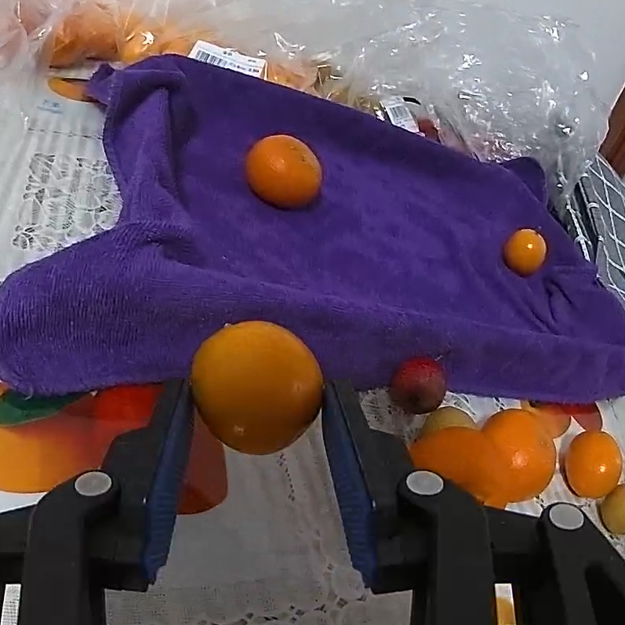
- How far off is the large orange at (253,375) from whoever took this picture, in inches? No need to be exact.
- Around 4 in.
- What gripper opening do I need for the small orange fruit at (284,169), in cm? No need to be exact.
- Around 4 cm.
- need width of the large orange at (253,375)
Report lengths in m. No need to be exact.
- Around 0.03 m.
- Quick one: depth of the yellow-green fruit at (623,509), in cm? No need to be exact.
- Around 16 cm.
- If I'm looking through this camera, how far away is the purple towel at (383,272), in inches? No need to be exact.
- Around 10 in.
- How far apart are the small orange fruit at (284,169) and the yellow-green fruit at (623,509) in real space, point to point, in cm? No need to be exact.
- Around 25 cm.
